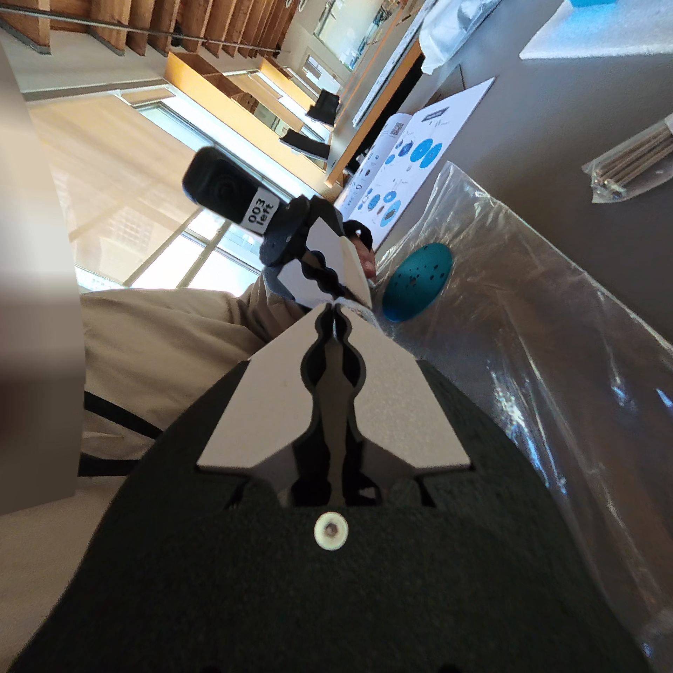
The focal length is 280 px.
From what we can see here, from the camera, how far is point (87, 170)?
2209 mm

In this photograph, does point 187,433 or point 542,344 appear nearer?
point 187,433

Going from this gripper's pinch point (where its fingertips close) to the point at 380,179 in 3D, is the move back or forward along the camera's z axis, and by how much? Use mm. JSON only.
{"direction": "forward", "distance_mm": 329}

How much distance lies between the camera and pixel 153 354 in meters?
0.336

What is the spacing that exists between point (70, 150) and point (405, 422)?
333.5 cm

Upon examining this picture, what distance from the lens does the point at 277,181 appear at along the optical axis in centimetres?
456.6

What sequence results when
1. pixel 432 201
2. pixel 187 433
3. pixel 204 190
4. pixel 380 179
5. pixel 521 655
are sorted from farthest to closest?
1. pixel 380 179
2. pixel 432 201
3. pixel 204 190
4. pixel 187 433
5. pixel 521 655

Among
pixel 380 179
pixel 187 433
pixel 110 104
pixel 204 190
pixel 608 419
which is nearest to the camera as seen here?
pixel 187 433

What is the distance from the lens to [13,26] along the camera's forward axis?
238.0 cm

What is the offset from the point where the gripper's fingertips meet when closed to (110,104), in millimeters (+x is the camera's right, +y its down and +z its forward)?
(-2239, -2288, 2648)

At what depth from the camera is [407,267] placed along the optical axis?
280 millimetres

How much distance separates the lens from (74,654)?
0.123ft

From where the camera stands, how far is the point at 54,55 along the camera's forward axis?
2613 mm

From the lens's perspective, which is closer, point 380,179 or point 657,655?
point 657,655

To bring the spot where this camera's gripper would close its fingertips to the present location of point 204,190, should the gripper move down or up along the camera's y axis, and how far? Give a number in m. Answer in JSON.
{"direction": "up", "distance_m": 0.099}

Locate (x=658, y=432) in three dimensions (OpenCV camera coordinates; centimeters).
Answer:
(10.8, 3.2, 9.4)

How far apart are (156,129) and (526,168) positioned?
13.534 feet

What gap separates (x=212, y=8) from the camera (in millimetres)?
4548

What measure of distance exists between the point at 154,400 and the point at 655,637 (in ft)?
1.219

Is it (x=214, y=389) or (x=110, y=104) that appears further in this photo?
(x=110, y=104)

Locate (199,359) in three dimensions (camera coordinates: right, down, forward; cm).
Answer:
(-18.0, 3.1, 37.0)

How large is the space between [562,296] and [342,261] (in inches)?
5.11

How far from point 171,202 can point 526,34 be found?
3054mm

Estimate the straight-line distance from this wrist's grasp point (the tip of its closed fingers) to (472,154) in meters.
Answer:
0.243

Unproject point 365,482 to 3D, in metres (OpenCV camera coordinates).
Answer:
(0.020, 0.101, 0.195)

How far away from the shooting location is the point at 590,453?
0.106m

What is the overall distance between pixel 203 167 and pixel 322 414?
0.240 m
